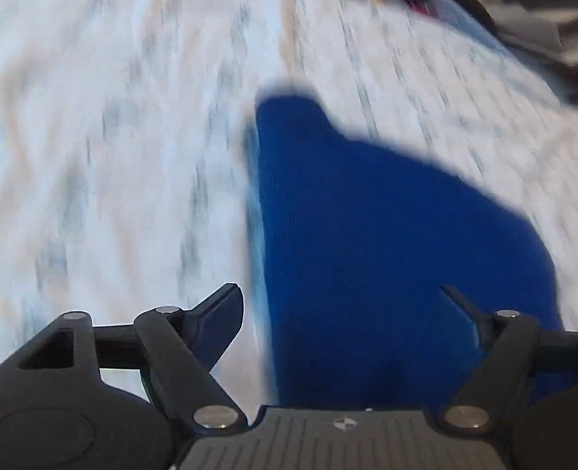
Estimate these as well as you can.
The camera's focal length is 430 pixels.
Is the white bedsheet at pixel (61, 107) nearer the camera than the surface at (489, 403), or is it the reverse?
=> the surface at (489, 403)
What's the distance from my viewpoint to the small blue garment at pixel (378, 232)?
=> 265 millimetres
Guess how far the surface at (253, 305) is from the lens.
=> 206 millimetres
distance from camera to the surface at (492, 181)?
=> 395 millimetres
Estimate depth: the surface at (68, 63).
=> 246 millimetres
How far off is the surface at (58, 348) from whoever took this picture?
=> 87 millimetres
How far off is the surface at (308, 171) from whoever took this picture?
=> 272 millimetres
